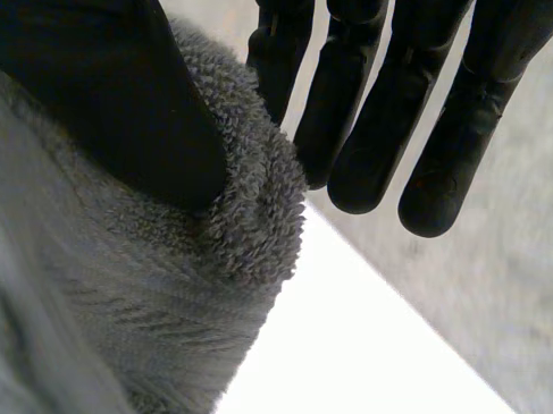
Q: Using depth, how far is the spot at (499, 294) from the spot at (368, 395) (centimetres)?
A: 28.9 cm
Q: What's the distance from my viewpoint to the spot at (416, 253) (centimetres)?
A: 68.8 cm
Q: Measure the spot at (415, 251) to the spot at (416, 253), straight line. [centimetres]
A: 0.4 cm
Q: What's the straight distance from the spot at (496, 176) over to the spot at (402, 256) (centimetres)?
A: 18.4 cm
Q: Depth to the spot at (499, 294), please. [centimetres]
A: 62.7 cm
